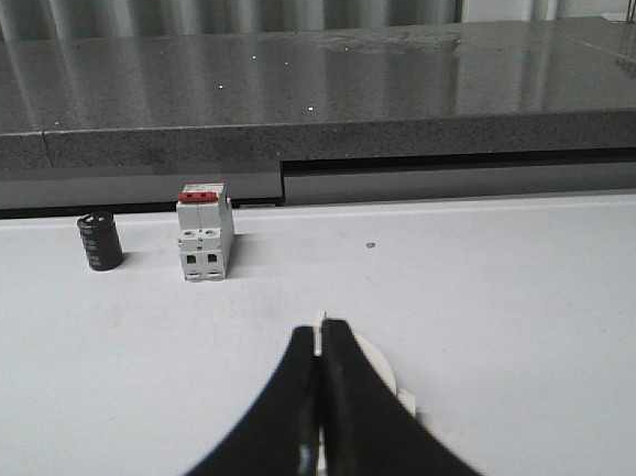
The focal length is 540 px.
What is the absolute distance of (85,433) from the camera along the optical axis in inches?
12.97

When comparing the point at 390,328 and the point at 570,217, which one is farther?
the point at 570,217

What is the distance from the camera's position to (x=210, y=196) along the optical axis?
0.448m

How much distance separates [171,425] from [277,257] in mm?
196

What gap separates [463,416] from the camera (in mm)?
331

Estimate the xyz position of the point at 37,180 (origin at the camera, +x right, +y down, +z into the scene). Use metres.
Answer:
(-0.296, -0.061, 0.573)

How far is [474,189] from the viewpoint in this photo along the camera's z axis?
1.940ft

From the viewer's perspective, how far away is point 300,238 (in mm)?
526

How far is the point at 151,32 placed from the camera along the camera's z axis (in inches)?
41.37

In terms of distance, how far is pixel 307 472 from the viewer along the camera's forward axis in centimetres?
6.7

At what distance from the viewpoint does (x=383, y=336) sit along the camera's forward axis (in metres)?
0.396

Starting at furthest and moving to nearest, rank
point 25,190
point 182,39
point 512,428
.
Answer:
1. point 182,39
2. point 25,190
3. point 512,428

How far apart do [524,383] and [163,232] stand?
35.8 cm

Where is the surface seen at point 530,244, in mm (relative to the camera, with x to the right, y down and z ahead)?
(195, 6, 502)

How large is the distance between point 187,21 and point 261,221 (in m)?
0.650

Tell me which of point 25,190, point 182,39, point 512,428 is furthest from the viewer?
point 182,39

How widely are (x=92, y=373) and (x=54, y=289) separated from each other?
0.406 ft

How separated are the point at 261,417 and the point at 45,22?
1182 millimetres

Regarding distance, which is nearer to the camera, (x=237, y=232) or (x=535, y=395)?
(x=535, y=395)

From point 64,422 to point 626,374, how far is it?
35.4 cm

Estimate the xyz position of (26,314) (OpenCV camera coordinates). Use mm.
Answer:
(-230, 61, 434)

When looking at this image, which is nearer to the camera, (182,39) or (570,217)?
(570,217)

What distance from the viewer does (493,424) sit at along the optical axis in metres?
0.324
